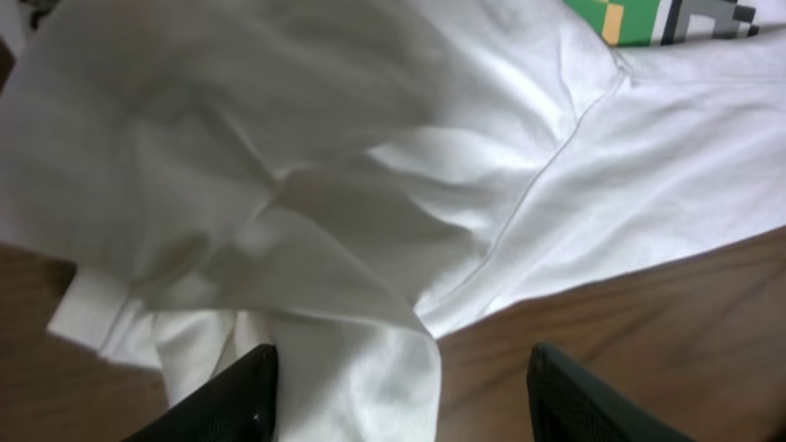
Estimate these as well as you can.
The lateral correction needed for the white fabric at pixel (337,171) is to the left.
To be level with the white fabric at pixel (337,171), the gripper must still advance 0.059 m.
